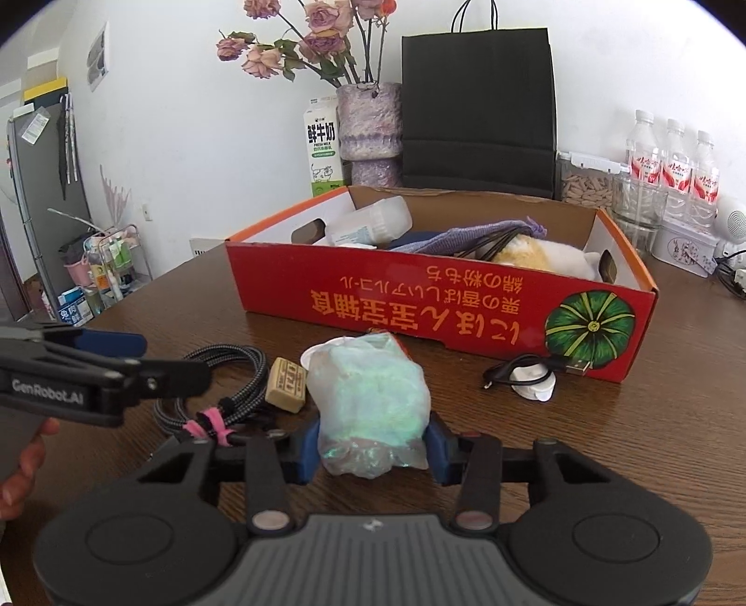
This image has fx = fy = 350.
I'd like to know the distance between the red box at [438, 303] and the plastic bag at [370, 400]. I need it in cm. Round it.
12 centimetres
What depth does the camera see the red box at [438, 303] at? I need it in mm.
222 millimetres
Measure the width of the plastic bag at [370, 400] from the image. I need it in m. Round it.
0.04 metres
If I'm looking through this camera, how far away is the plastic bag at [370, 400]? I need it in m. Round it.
0.12 metres
